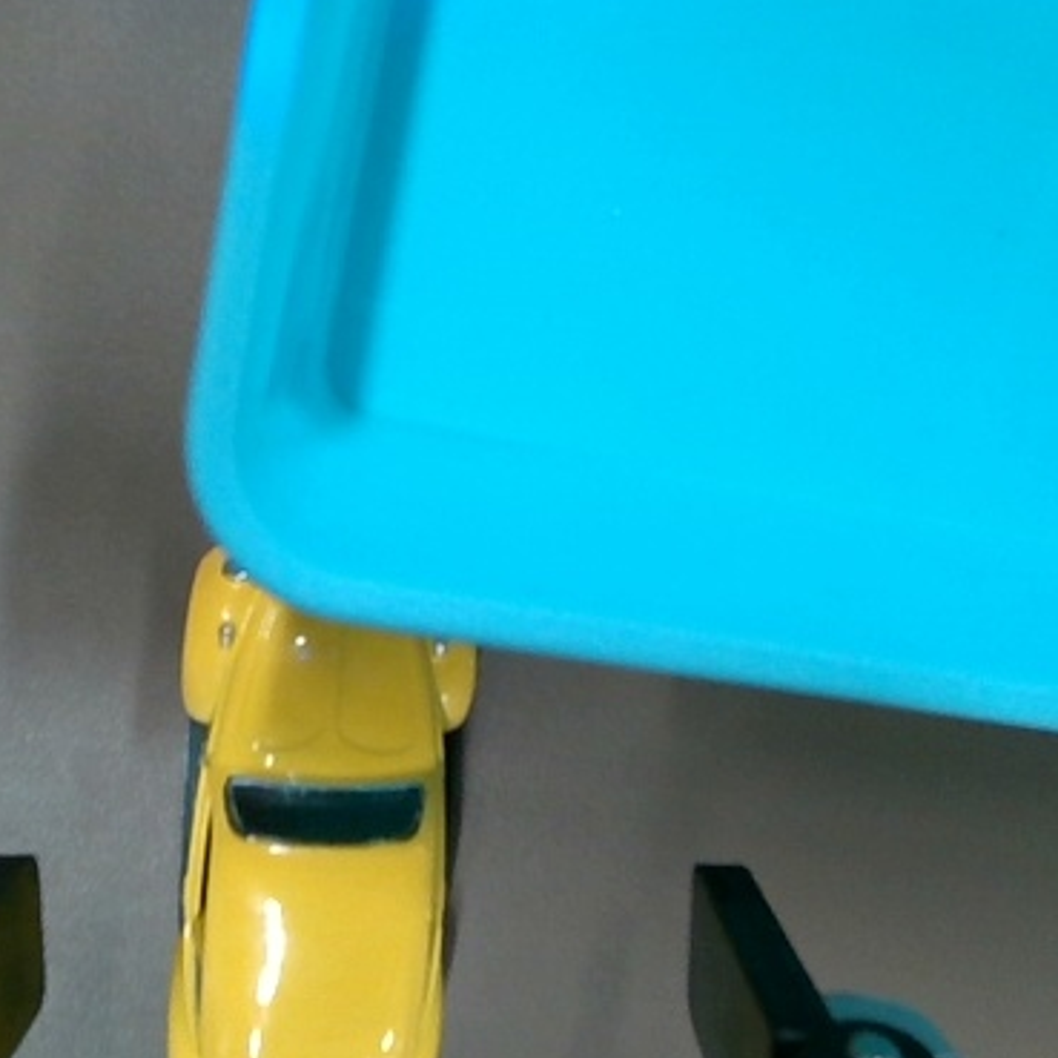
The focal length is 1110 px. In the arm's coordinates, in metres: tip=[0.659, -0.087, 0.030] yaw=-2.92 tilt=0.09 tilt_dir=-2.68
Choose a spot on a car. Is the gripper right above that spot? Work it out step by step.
Car: at (319, 901)
Where the gripper would land: (373, 858)
Gap right in the image ≈ -0.009 m
Gap up in the image ≈ -0.006 m
Image right, in the arm's axes = (cos(yaw), sin(yaw)) = (cos(-2.92), sin(-2.92)) = (-0.976, -0.220)
Image up, in the arm's axes = (-sin(yaw), cos(yaw)) = (0.220, -0.976)
Move = gap right × image right + gap up × image up = -0.009 × (-0.976, -0.220) + (-0.006) × (0.220, -0.976) = (0.007, 0.008) m
Goal = tip + move = (0.659, -0.087) + (0.007, 0.008) = (0.666, -0.079) m
Length of the move = √(0.007² + 0.008²) = 0.011 m
Lined up (within 0.02 m)? 0.011 < 0.02, so yes
